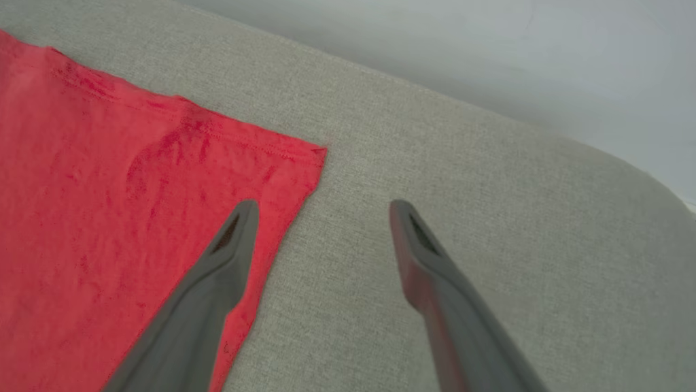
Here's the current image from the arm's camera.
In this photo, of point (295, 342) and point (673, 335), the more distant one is point (673, 335).
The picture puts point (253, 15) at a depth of 47.7 centimeters.
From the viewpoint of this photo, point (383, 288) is 24.3 centimeters away.
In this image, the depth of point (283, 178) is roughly 25.5 centimeters.
